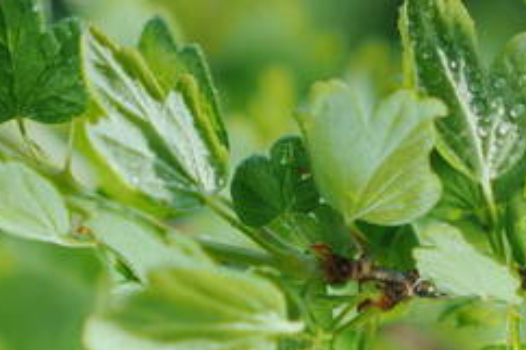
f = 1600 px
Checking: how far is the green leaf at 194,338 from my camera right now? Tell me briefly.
Looks like 21.7cm.
